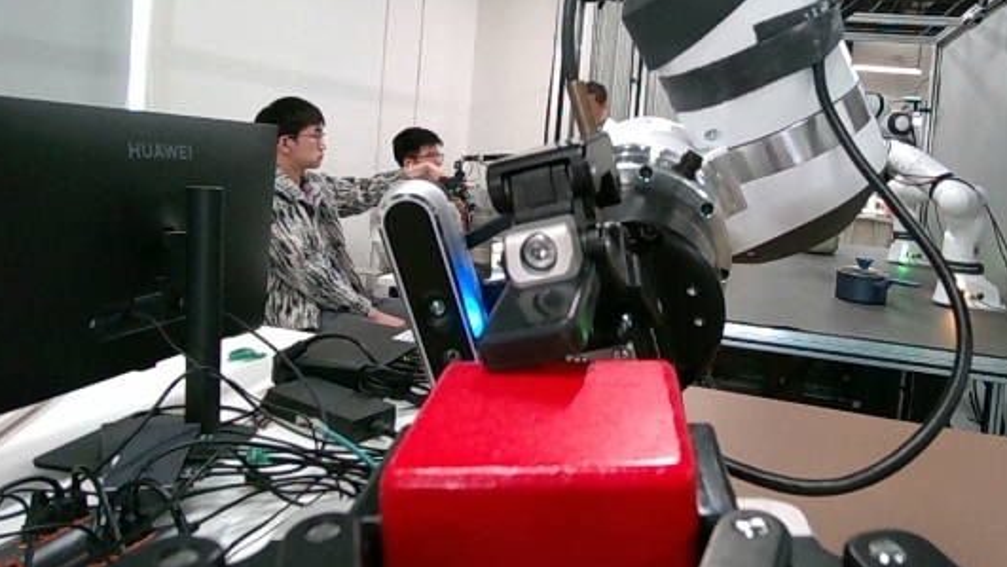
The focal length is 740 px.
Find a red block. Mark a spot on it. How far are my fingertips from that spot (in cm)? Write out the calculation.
Where the fingertips would meet: pixel (555, 462), depth ≈ 16.4 cm
Red block: pixel (539, 490), depth ≈ 11.1 cm
Ahead = object depth - fingertip depth = 11.1 - 16.4 = -5.3 cm
Right of the fingertips ≈ 0.1 cm
Down from the fingertips ≈ -1.6 cm
Distance = √(ahead² + right² + down²) = √((-5.3)² + 0.1² + (-1.6)²) = 5.5 cm
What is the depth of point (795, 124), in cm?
35.1
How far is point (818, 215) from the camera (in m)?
0.36
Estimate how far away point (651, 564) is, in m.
0.11
